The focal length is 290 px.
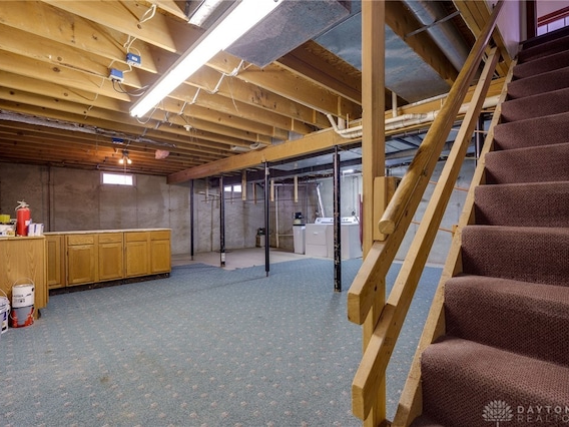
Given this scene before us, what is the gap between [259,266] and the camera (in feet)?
21.4

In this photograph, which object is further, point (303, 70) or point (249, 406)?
point (303, 70)

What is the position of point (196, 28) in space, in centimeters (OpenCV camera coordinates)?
(-72, -152, 234)

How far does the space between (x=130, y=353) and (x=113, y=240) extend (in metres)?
3.05

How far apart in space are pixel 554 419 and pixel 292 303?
9.73 feet

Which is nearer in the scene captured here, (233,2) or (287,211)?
(233,2)

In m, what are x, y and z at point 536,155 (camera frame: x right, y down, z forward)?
(1.51, -0.35, 1.79)

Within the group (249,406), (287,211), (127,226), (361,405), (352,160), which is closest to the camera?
(361,405)

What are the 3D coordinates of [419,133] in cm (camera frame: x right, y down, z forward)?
(185, -110, 404)

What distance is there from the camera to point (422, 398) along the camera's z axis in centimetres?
118

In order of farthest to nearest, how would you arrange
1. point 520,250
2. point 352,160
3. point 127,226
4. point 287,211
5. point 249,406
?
1. point 287,211
2. point 127,226
3. point 352,160
4. point 249,406
5. point 520,250

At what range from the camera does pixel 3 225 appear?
3.15m

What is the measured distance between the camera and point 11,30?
2.21 m

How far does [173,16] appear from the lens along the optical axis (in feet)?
7.41

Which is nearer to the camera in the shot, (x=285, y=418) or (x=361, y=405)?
(x=361, y=405)

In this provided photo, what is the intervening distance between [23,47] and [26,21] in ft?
1.40

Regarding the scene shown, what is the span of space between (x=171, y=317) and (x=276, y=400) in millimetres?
1930

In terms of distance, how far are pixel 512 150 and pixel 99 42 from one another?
315 centimetres

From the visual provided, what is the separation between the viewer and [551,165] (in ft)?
5.67

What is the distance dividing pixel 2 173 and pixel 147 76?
6.07m

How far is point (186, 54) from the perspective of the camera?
2.11 meters

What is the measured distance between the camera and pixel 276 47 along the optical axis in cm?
202

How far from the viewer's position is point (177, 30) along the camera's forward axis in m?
2.29
